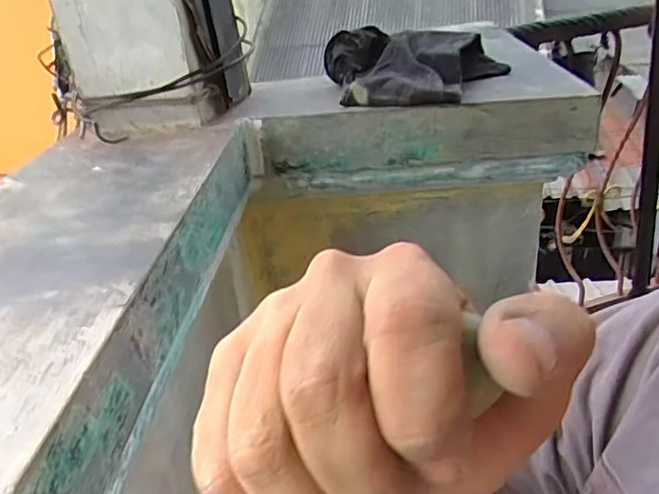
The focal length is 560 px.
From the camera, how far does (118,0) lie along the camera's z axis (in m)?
0.614

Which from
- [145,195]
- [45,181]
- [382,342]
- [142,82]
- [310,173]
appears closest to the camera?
[382,342]

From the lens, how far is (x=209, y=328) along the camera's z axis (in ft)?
2.324

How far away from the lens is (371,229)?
0.807m

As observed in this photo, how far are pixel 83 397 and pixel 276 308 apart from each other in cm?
18.5

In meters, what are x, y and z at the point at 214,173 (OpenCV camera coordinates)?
(-0.115, -0.073, 0.563)

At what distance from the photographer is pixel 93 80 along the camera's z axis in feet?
2.140

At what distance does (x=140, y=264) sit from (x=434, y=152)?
1.425ft

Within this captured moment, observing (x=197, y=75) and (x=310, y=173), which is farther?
(x=310, y=173)

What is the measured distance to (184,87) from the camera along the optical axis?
2.110 feet

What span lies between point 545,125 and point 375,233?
0.265 metres

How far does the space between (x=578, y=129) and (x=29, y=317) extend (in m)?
0.643

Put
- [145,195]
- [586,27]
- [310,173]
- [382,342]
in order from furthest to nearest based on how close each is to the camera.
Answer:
[586,27]
[310,173]
[145,195]
[382,342]

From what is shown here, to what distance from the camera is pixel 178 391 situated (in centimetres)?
55.5

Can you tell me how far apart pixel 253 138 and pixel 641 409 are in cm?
54.5

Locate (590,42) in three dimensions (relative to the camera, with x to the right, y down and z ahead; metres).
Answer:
(0.643, -0.502, 1.388)

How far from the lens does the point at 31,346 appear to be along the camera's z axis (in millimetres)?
323

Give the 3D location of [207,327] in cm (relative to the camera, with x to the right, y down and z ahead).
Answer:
(-15.3, 10.1, 70.7)

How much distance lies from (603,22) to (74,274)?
147.0 centimetres

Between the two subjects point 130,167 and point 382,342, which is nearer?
point 382,342

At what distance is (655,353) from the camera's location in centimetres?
26.5

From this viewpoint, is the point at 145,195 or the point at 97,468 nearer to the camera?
the point at 97,468

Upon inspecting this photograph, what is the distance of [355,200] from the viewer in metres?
0.763
